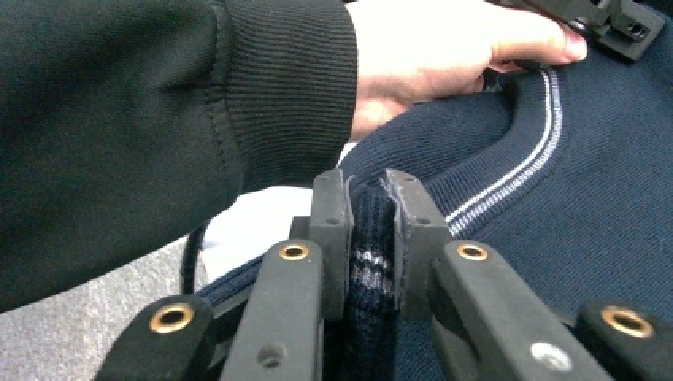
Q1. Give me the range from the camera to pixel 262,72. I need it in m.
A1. 0.128 metres

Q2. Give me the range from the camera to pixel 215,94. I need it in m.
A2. 0.123 metres

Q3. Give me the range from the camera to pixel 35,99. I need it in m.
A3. 0.095 metres

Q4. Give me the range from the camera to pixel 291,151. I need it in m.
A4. 0.149 metres

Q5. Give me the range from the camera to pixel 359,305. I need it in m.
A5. 0.085 metres

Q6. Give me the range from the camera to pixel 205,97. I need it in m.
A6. 0.122 metres

